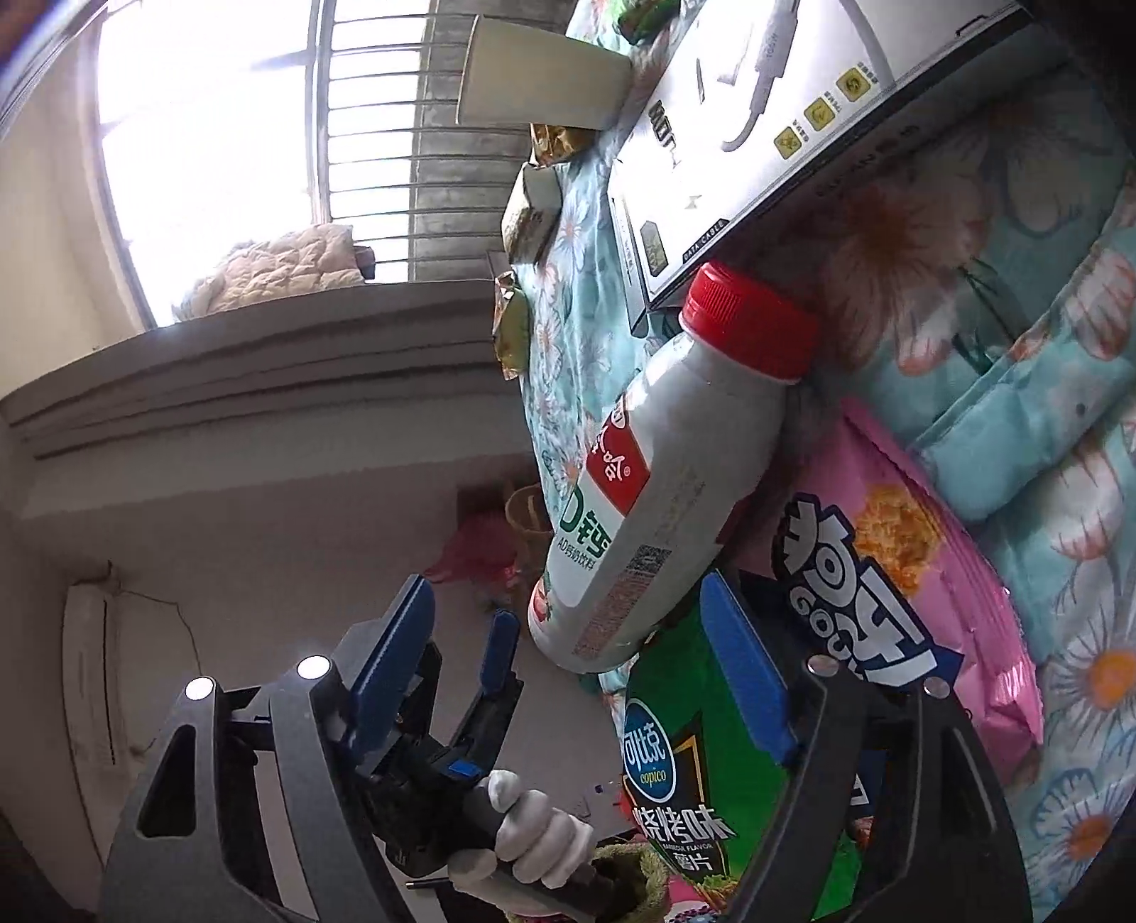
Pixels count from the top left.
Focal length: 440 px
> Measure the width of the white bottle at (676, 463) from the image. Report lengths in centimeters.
Approximately 5.0 cm
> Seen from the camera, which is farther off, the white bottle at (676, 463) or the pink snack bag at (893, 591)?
The white bottle
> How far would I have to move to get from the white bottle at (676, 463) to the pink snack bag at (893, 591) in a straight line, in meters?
Approximately 0.068 m
